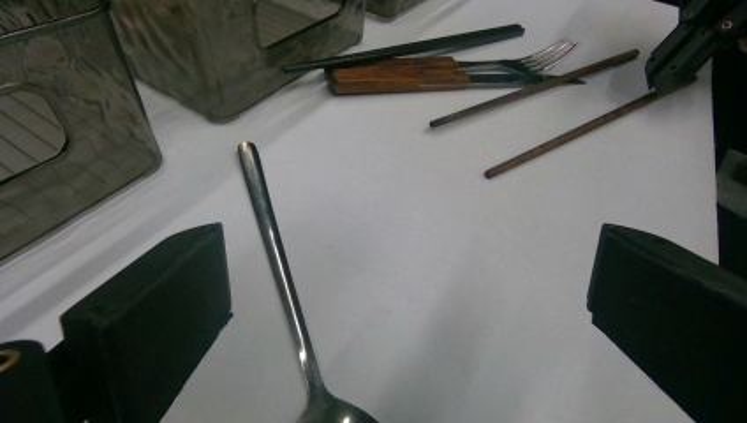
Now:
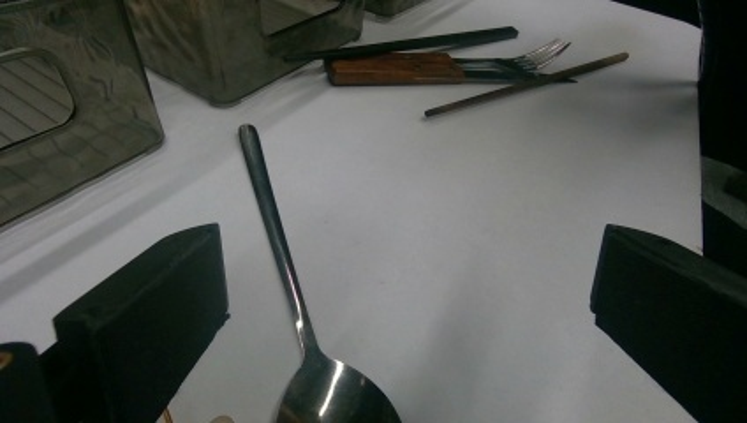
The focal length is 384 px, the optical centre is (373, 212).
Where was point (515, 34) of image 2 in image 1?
[521, 32]
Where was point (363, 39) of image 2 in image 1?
[364, 43]
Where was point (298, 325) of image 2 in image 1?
[301, 355]
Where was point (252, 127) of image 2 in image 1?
[252, 144]
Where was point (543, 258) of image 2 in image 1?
[554, 278]
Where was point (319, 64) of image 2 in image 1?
[320, 72]
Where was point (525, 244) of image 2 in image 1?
[536, 263]
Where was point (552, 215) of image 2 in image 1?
[562, 231]
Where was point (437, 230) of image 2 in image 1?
[445, 251]
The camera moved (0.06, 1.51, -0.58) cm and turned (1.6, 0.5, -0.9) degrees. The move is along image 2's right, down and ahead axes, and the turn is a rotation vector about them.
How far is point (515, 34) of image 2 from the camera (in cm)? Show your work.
In image 1: (521, 32)
Lens distortion: small
With the camera's turn undone = (521, 32) rotated by (-1.6, -0.5, 0.9) degrees = (518, 48)
Disparity in y = 48 - 34 = 14 px
Pixels from centre = 48 - 212 = -164 px
Depth = (focal length · move down - pixels from centre · move ahead) / disparity = (384 · 1.51 - (-164) · (-0.58)) / 14 = (579.84 - 95.12) / 14 = 484.72 / 14 = 34.6 cm
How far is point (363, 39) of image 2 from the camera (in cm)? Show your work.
In image 1: (364, 43)
Lens distortion: small
With the camera's turn undone = (364, 43) rotated by (-1.6, -0.5, 0.9) degrees = (363, 55)
Disparity in y = 55 - 39 = 16 px
Pixels from centre = 55 - 212 = -157 px
Depth = (focal length · move down - pixels from centre · move ahead) / disparity = (384 · 1.51 - (-157) · (-0.58)) / 16 = (579.84 - 91.06) / 16 = 488.78 / 16 = 30.5 cm
